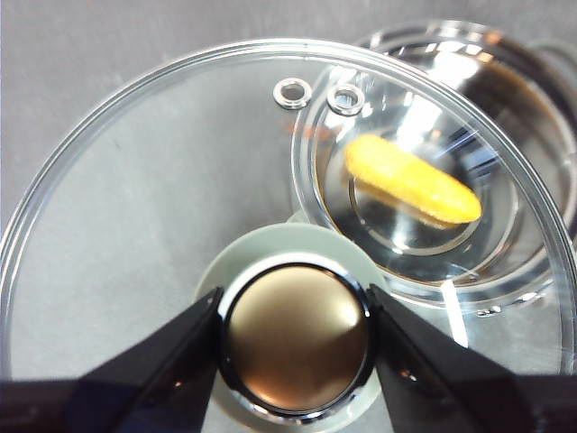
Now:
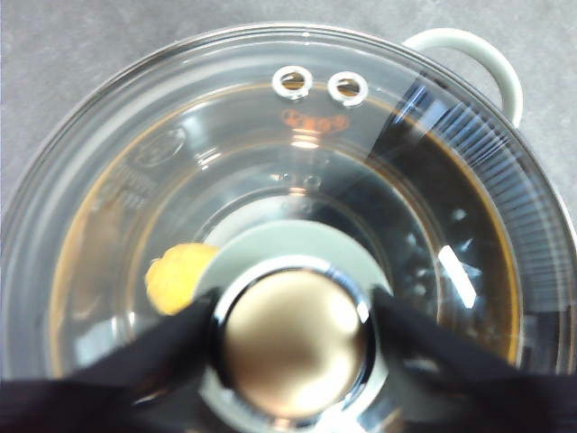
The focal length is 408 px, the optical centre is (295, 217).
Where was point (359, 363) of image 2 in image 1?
moved
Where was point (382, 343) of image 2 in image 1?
on the gripper
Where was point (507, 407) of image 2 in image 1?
on the gripper
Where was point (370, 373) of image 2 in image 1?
moved
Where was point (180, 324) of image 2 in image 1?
on the gripper
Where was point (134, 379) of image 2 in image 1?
on the gripper
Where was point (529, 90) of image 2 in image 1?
out of view
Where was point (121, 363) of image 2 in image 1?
on the gripper
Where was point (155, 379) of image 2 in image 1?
on the gripper
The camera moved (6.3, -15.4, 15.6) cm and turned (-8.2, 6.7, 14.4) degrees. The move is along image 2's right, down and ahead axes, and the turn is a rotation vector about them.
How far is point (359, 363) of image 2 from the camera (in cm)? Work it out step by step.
Same point in image 1: it moved, so can't triangulate
Depth ~ 10.6 cm
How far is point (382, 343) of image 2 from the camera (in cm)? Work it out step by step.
Same point in image 1: it moves with the camera, so can't triangulate
Depth ~ 11.8 cm
